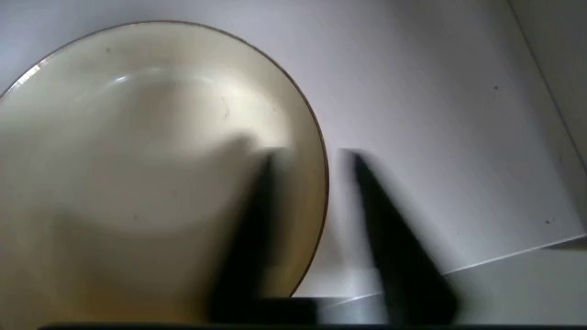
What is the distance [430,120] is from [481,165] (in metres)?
0.04

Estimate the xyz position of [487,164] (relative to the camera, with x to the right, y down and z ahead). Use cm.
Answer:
(10.8, 0.0, 16.6)

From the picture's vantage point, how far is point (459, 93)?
0.17 m

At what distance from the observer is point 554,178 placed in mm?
171

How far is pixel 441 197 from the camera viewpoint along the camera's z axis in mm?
162

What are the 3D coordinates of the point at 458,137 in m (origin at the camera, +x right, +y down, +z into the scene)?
(0.091, -0.015, 0.165)

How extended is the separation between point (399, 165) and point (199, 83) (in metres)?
0.11

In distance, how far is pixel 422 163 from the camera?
0.533 ft

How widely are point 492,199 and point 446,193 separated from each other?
0.03m

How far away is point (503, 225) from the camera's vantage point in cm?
16.6

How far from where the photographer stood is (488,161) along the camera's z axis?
0.17 m

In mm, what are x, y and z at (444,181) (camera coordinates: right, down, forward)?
(82, 9, 162)

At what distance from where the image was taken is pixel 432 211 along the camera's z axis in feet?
0.53

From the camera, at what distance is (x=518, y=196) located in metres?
0.17

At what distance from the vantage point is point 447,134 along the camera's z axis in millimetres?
165
